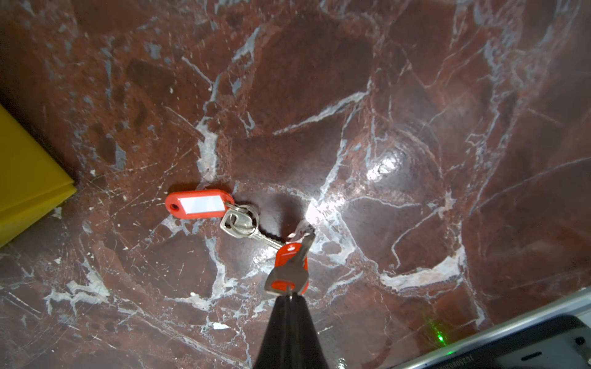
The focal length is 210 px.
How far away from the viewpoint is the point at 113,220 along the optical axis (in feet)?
0.529

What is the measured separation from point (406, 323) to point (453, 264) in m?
0.069

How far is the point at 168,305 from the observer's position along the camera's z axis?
195 millimetres

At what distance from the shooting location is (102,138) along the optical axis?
0.137 meters

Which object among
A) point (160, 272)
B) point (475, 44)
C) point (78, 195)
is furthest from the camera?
point (160, 272)

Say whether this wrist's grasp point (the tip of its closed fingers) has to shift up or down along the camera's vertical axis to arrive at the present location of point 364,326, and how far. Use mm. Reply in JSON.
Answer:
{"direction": "down", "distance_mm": 70}

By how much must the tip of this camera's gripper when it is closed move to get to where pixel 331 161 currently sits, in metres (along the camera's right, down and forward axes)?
(0.027, -0.065, 0.040)

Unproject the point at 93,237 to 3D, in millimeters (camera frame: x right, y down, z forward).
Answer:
(-160, 40, 169)

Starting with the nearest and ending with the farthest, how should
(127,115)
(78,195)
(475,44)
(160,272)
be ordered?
(475,44) → (127,115) → (78,195) → (160,272)

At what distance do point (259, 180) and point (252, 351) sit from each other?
0.179 meters

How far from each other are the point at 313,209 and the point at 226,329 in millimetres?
149

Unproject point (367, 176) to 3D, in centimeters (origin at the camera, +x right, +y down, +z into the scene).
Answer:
(5.2, -0.6, 13.7)

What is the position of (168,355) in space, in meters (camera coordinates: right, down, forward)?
(-0.130, 0.171, 0.224)

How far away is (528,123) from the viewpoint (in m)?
0.120

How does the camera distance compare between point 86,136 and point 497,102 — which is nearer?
point 497,102

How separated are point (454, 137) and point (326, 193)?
83 mm

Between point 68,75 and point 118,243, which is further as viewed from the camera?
point 118,243

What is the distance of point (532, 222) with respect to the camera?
0.471 ft

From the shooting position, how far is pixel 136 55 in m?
0.118

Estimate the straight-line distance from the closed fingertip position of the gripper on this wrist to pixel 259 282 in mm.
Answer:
90

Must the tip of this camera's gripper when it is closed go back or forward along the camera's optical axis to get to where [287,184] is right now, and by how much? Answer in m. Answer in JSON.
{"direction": "forward", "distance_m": 0.047}

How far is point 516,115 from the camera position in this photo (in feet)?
0.390

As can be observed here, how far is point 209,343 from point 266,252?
0.128 meters

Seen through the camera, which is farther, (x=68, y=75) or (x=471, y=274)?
(x=471, y=274)

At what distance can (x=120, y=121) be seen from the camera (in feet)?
0.434

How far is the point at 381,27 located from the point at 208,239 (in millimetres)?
170

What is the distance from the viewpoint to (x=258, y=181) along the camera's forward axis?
0.143 m
